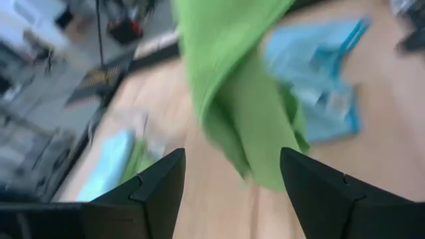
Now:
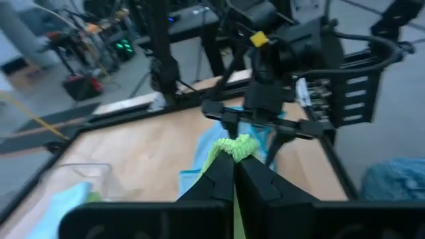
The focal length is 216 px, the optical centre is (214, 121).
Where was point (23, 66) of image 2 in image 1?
[71, 18]
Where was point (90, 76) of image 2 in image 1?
[129, 18]
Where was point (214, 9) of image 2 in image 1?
moved
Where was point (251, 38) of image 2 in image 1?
moved
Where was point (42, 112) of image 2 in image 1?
[94, 62]
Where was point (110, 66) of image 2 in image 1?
[146, 4]
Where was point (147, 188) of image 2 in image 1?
[191, 132]
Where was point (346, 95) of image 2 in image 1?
out of view
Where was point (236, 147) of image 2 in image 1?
moved
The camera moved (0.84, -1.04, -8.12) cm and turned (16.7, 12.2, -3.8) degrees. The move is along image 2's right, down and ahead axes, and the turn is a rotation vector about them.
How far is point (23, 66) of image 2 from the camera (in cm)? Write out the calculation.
In image 1: (71, 18)
Lens distortion: small
Without the rotation = (71, 18) rotated by (-16.7, -12.2, 3.8) degrees = (20, 66)
Parallax in x = 20 − 23 = -3 px, too small to triangulate
Depth ≈ 472.7 cm
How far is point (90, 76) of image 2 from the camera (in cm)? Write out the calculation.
In image 1: (129, 18)
Lens distortion: small
Without the rotation = (129, 18) rotated by (-16.7, -12.2, 3.8) degrees = (87, 74)
Parallax in x = 87 − 90 = -3 px, too small to triangulate
Depth ≈ 342.4 cm
